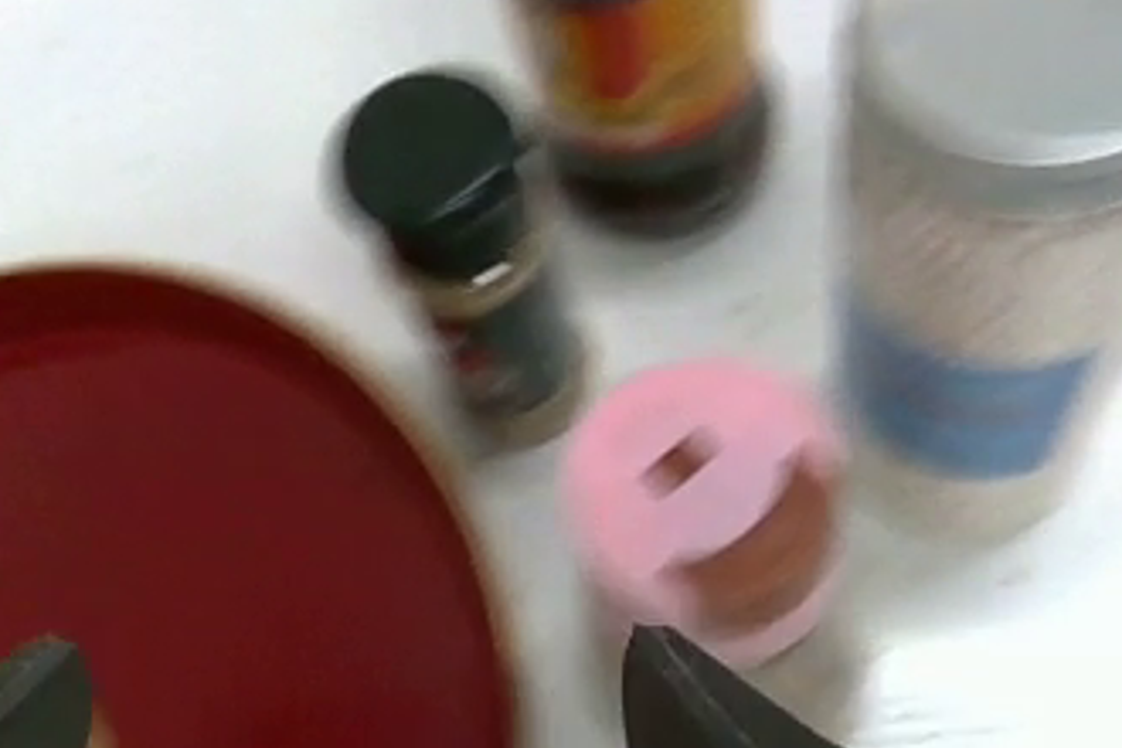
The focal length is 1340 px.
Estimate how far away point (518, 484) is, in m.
0.35
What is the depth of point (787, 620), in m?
0.23
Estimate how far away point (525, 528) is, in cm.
34.5
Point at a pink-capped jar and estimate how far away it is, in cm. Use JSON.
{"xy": [705, 470], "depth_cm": 22.5}
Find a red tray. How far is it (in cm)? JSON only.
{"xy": [107, 460], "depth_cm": 38.6}
